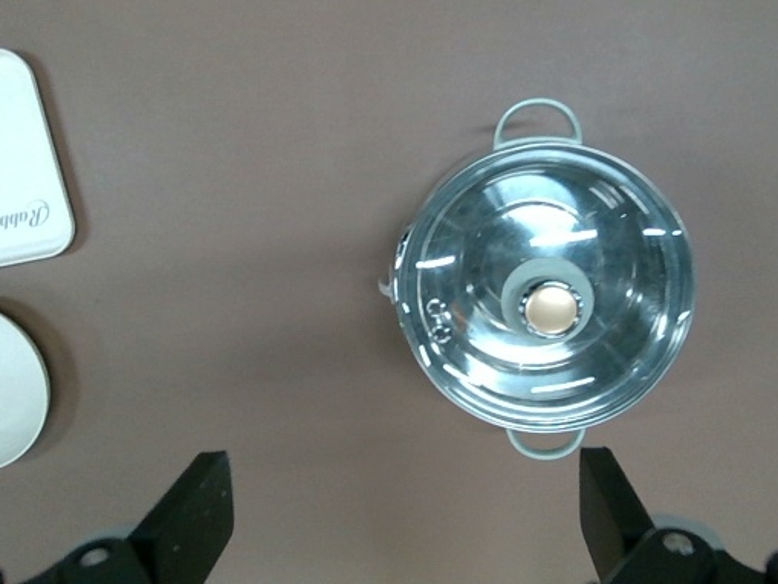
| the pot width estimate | 24.6 cm |
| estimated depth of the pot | 43.9 cm |
